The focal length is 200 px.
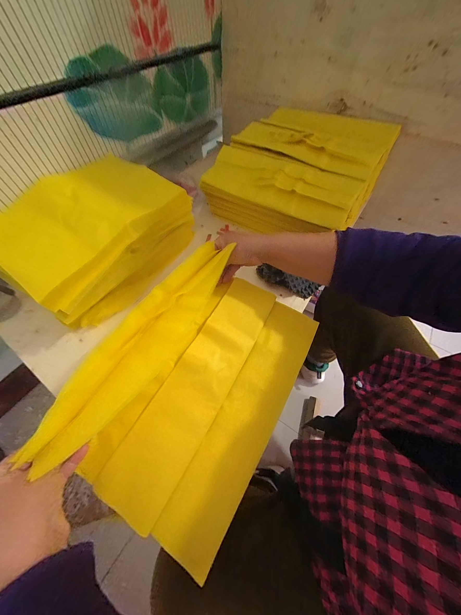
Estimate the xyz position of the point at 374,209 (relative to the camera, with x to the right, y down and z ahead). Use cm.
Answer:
(52.3, -35.3, 73.3)

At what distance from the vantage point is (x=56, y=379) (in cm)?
38.4

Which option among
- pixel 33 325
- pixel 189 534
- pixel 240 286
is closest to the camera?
pixel 189 534

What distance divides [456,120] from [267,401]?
0.870 m

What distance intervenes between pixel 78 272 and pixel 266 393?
1.220ft

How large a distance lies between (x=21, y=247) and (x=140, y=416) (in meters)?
0.371

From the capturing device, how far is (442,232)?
2.257ft

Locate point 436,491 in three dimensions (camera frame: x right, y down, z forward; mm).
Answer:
(145, 129, 142)

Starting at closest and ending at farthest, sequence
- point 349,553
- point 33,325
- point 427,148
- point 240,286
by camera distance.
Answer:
point 349,553 → point 240,286 → point 33,325 → point 427,148

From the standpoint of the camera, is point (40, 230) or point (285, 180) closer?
point (40, 230)

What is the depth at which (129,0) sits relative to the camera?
0.446 meters

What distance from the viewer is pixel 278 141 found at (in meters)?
0.525

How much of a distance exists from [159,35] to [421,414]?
935 millimetres

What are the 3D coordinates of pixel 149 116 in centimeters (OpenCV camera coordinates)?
(-23.5, -55.6, 58.8)

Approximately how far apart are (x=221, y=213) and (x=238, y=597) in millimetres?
725

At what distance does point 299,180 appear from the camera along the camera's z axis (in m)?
0.453

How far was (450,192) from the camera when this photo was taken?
2.029 feet

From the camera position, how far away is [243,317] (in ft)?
1.139

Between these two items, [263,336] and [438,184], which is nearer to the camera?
[263,336]

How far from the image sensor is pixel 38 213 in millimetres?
410

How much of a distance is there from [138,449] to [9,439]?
0.794 metres

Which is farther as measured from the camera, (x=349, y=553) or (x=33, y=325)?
(x=33, y=325)

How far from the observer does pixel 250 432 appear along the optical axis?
27.8 centimetres
